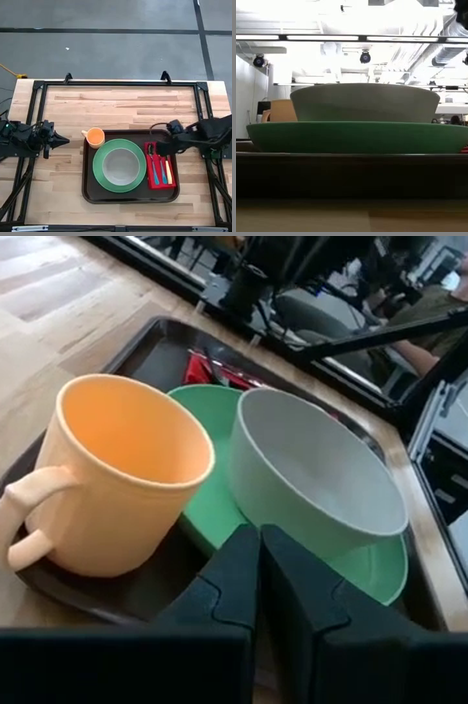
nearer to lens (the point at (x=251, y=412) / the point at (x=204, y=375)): The point at (x=251, y=412)
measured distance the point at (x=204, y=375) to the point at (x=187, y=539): 243 mm
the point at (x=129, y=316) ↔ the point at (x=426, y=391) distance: 520 mm
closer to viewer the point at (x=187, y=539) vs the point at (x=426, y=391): The point at (x=187, y=539)
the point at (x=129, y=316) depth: 549 mm
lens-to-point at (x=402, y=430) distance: 784 mm
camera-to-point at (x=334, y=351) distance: 736 mm
